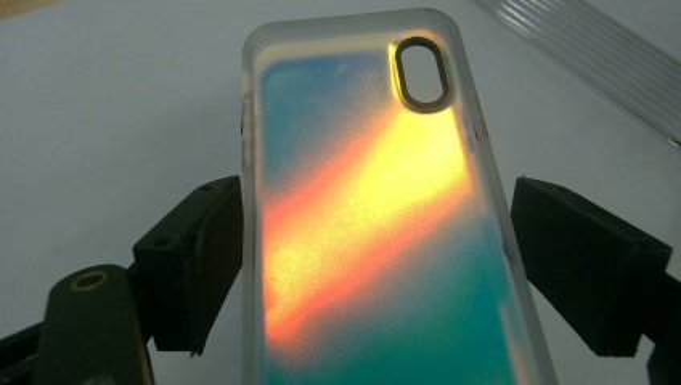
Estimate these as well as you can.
Distance of the spot at (x=644, y=286) from the lens (inches)? Use a full sentence.
Along the camera's viewing axis, the spot at (x=644, y=286) is 2.6 inches out.
Depth of the spot at (x=145, y=255) from the viewer (inches)? Use a full sentence.
The distance from the camera to the spot at (x=145, y=255) is 2.6 inches.
Does the spot at (x=582, y=292) lie farther from the camera than the spot at (x=309, y=114)? Return a boolean.
False
What's the distance from my viewpoint to the spot at (x=429, y=318) (inches)? Tell me briefly.
The depth at the spot at (x=429, y=318) is 3.1 inches.
